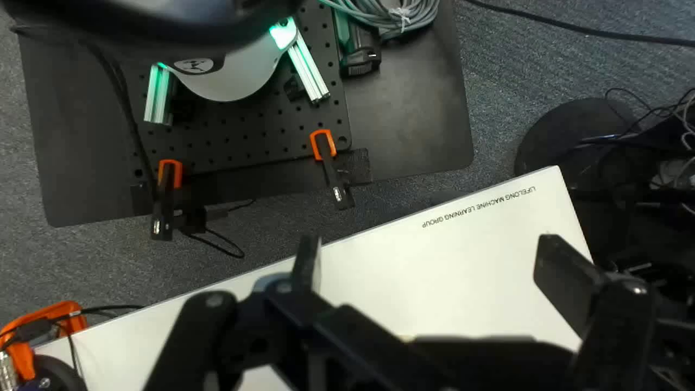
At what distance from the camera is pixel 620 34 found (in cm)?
125.0

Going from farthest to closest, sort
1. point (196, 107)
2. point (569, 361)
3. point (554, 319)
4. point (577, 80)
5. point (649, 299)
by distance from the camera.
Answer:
point (577, 80) → point (196, 107) → point (554, 319) → point (649, 299) → point (569, 361)

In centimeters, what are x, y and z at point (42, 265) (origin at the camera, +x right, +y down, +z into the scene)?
(-115.3, 25.9, 150.1)

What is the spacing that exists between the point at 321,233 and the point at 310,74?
0.874 meters

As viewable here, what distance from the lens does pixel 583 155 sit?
1.121 m

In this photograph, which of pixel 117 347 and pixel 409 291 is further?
pixel 117 347

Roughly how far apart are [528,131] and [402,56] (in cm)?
89.1

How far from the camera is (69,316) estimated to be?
646 millimetres

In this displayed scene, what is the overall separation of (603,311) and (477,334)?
1.590ft

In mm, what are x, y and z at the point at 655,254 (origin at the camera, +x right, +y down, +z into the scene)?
(737, 141, 960)

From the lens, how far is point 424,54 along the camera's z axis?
56.8cm

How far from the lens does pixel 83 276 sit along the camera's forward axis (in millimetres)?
1497

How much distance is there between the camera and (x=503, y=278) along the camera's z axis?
0.535 meters

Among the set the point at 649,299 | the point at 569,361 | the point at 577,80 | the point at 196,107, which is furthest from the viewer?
the point at 577,80

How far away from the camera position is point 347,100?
1.893 ft

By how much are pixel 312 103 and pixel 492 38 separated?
98.0 cm

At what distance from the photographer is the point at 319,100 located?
0.562 meters

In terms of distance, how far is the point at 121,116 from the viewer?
595 millimetres

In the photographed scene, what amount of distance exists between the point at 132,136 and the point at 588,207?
1.025 meters

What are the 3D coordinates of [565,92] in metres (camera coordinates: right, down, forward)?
(0.703, -0.340, 1.294)

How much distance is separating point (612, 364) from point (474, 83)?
134.8 centimetres

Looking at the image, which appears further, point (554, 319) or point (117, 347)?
point (117, 347)

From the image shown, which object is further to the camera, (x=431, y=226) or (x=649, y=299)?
(x=431, y=226)
